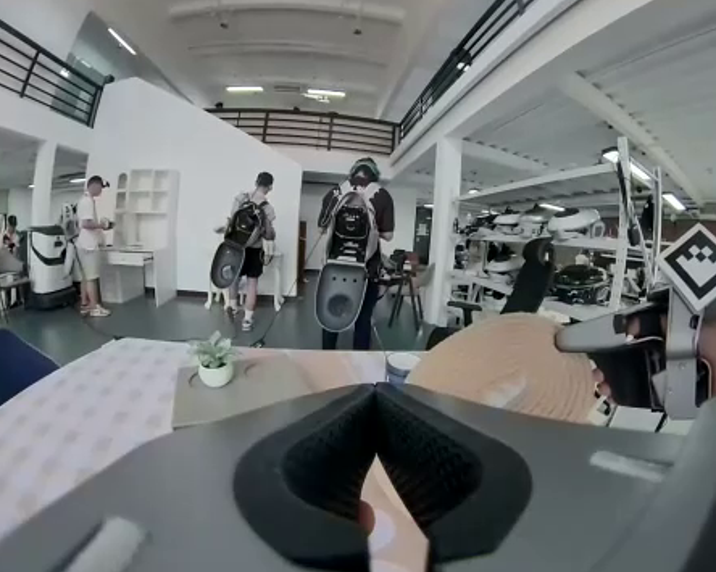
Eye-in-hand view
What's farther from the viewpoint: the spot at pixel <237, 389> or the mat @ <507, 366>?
The spot at pixel <237, 389>

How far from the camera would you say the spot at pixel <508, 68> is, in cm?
Approximately 130 cm

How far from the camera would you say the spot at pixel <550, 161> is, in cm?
Approximately 310 cm

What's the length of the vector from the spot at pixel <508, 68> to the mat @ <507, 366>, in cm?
Approximately 236 cm

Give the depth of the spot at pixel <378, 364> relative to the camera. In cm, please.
Approximately 63 cm

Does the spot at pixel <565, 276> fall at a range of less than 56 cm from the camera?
No

